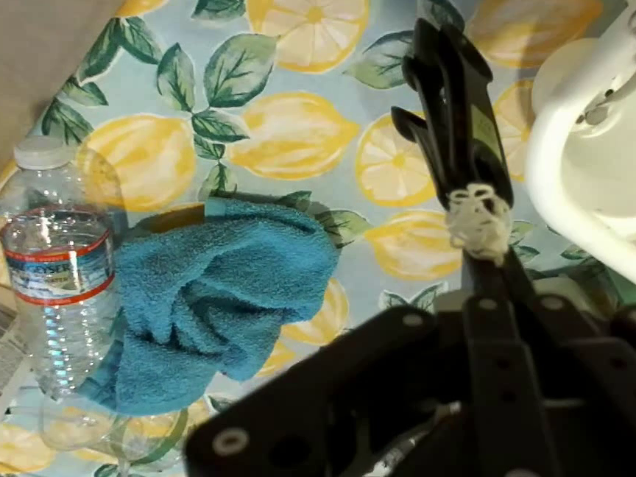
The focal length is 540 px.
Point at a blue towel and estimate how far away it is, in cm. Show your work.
Position in the image: (223, 279)
Opposite edges: (186, 405), (241, 201)
Size in pixels = √((241 − 186)² + (405 − 201)²) = 211 px
True size ≈ 15.8 cm
Depth = focal length × true size / size in pixels = 540 × 15.8 / 211 = 40.4 cm
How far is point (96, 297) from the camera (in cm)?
37.1
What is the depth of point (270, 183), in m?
0.394
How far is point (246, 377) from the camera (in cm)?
45.4
